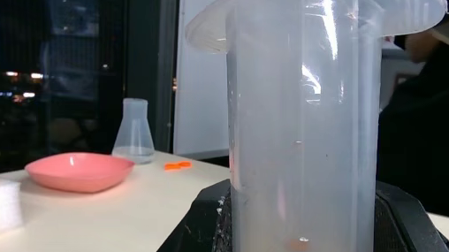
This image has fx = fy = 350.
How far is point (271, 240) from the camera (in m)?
0.078
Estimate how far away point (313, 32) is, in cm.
7.2
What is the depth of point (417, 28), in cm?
8.5
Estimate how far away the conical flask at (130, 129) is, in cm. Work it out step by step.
Actual size ≈ 6.7 cm
Edge pixels: (119, 127), (150, 134)
Size in the image = √((150 - 119)² + (134 - 127)²) = 32 px
Distance from the camera = focal length · actual size / size in the image = 350 · 6.7 / 32 = 73.3 cm
